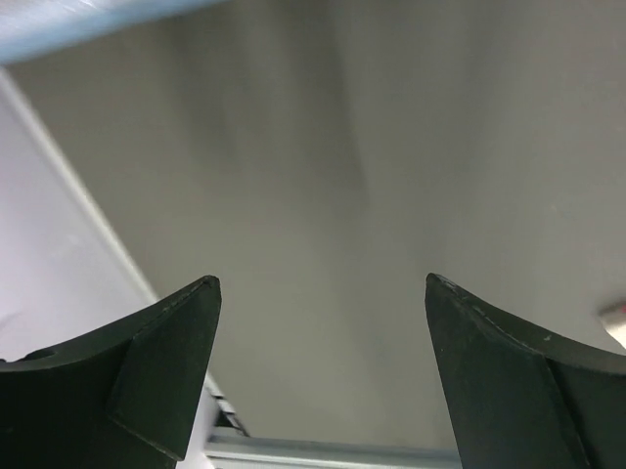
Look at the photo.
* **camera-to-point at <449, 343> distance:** 0.120 m
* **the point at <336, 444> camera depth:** 0.359 m
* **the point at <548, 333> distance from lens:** 0.089 m
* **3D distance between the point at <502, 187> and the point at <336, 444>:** 0.295 m
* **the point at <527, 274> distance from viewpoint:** 0.201 m
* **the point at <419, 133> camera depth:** 0.168 m
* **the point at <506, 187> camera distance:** 0.174 m
